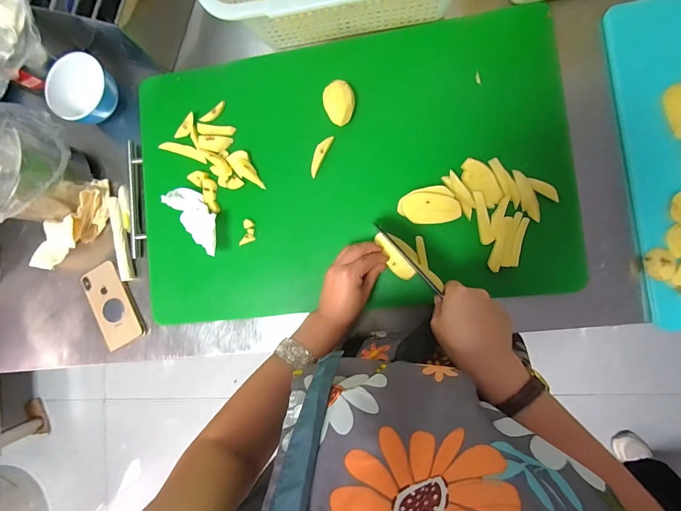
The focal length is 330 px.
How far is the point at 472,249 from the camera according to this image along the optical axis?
462 millimetres

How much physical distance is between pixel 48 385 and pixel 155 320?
4.367ft

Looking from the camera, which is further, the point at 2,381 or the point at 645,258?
the point at 2,381

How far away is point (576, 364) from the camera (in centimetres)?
125.8

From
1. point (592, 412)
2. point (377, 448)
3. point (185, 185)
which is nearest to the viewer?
point (377, 448)

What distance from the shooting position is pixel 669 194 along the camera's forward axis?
16.16 inches

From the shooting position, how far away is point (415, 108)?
47.2cm

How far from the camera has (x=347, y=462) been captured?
7.89 inches

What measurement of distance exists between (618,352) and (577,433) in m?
1.209

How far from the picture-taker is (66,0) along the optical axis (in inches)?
18.34

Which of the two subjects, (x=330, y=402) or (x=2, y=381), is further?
(x=2, y=381)

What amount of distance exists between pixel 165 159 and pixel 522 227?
54.5 cm

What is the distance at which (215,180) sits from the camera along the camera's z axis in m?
0.518

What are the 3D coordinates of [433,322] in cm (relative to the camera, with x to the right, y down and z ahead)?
(10.3, 7.4, 36.4)

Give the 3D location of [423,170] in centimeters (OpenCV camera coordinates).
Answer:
(12.0, -12.3, 47.3)

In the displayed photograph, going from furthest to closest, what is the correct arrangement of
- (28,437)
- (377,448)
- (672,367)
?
1. (28,437)
2. (672,367)
3. (377,448)

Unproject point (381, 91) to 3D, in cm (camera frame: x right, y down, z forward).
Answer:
(6.0, -24.2, 48.2)

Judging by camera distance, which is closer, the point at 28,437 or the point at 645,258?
the point at 645,258

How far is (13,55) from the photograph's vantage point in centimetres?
49.1

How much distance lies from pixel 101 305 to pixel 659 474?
4.905ft

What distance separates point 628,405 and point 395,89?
1365 mm

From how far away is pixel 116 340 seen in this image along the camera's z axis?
55.1 centimetres

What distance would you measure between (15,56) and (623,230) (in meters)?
0.897
